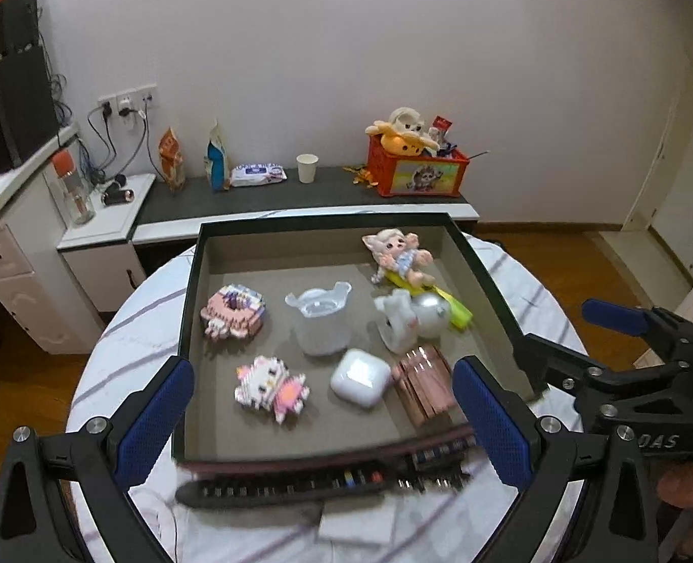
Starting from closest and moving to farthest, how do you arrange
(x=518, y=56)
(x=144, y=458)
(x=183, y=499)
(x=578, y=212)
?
(x=144, y=458)
(x=183, y=499)
(x=518, y=56)
(x=578, y=212)

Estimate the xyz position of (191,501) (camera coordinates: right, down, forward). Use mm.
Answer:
(-98, 149, 150)

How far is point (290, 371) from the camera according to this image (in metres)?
0.26

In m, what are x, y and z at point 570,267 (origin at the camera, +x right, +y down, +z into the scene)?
(1.427, -0.070, 1.596)

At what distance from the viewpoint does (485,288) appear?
11.43 inches

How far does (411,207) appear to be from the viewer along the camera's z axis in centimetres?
102.5

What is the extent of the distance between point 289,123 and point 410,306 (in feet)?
3.24

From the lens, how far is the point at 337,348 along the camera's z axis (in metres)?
0.27

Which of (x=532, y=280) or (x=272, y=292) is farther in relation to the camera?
(x=532, y=280)

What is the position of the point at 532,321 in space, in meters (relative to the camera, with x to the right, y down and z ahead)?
(0.223, 0.049, 0.324)

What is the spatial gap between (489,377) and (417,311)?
0.17m

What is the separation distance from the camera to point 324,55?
0.85m

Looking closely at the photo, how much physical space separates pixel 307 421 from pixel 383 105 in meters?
1.13

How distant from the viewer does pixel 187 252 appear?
0.35 m

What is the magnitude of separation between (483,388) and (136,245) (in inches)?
38.92

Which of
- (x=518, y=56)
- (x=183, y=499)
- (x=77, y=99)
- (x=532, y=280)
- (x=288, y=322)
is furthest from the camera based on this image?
(x=518, y=56)

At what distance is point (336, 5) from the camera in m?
0.71

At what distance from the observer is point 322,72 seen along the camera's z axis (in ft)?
2.93

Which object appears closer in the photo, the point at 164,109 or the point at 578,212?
the point at 164,109

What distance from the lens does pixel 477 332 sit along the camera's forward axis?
0.30 m

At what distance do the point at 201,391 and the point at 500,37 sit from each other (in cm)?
146.0

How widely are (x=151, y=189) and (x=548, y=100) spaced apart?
1.83 metres

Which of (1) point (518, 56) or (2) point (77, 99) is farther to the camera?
(1) point (518, 56)
